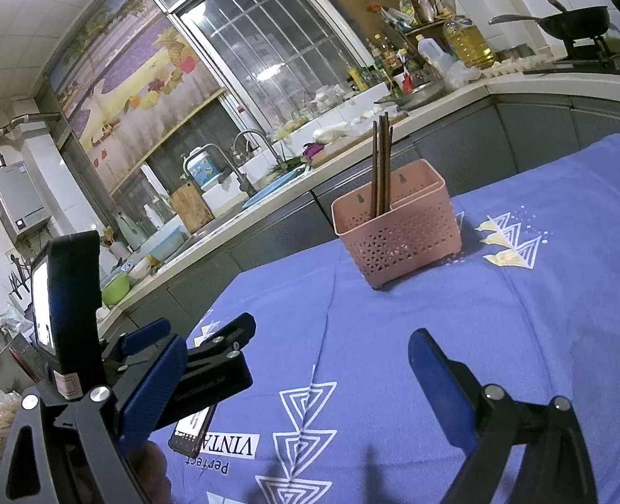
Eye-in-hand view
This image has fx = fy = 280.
<question>What's the depth to the phone at 192,430? Round it. Don't use digits.</question>
<answer>Thirty-four centimetres.</answer>
<question>closest to cam between the chopsticks at 381,165 and point 148,200?</question>
<answer>The chopsticks at 381,165.</answer>
<question>How far is the phone at 192,430 from the chopsticks at 381,165? Round it. Don't use digits.</question>
<answer>Fifty centimetres.</answer>
